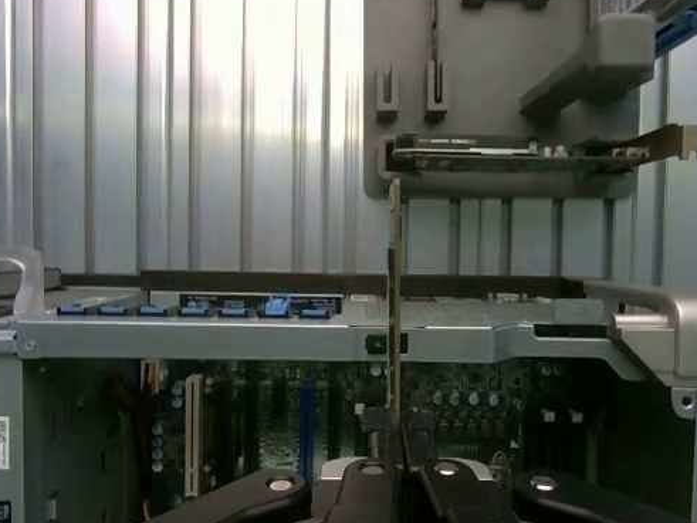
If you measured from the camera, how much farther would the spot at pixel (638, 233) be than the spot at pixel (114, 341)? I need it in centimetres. about 16.3 cm
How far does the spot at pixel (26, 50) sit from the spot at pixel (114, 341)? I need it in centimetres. about 29.2 cm
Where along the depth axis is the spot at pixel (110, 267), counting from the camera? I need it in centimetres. about 42.9 cm
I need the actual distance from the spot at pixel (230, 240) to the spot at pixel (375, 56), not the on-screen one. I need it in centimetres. about 17.5 cm
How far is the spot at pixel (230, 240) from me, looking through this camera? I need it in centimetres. about 42.6 cm
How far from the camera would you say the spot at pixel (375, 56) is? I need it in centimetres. about 41.3 cm
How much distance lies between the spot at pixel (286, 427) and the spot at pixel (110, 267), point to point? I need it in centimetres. about 17.9 cm
